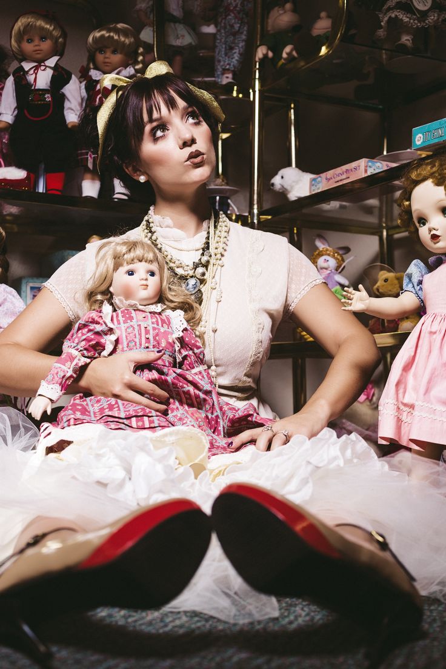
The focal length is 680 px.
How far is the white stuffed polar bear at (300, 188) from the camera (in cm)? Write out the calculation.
Opposite edges: (271, 179), (340, 205)
Actual span ~ 22.5 cm
Span in pixels = sqrt((340 - 271)**2 + (205 - 179)**2) = 74 px
Depth = focal length * actual span / span in pixels = 680 * 22.5 / 74 = 206.8 cm
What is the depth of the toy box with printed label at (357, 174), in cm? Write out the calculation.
Opposite edges: (309, 193), (397, 163)
Actual span ~ 24.1 cm
Span in pixels = sqrt((397 - 309)**2 + (193 - 163)**2) = 93 px
Depth = focal length * actual span / span in pixels = 680 * 24.1 / 93 = 176.2 cm
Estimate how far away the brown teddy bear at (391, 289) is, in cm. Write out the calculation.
Opposite edges: (385, 267), (385, 332)
Actual span ~ 17.1 cm
Span in pixels = 332 - 267 = 65 px
Depth = focal length * actual span / span in pixels = 680 * 17.1 / 65 = 178.9 cm
